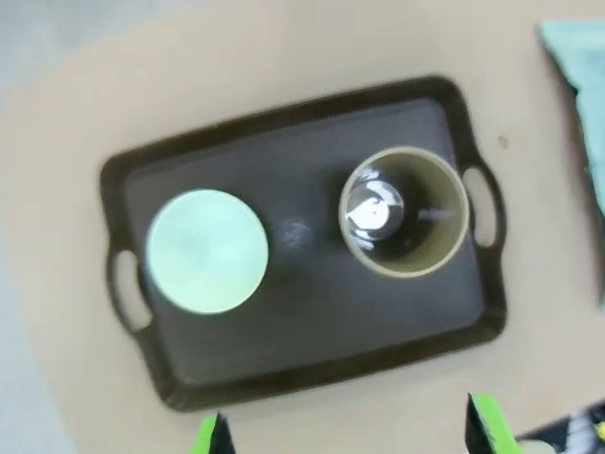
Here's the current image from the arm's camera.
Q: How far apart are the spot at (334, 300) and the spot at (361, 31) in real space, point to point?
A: I get 29.5 cm.
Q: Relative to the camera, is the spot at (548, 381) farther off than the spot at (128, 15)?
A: Nope.
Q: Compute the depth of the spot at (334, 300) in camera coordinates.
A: Its depth is about 46.8 cm.
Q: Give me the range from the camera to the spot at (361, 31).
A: Estimated at 45.4 cm.
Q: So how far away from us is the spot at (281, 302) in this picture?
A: 46.4 cm or so.
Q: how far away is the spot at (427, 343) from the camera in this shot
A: Maybe 47.3 cm.
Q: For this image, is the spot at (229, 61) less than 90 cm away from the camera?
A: Yep.
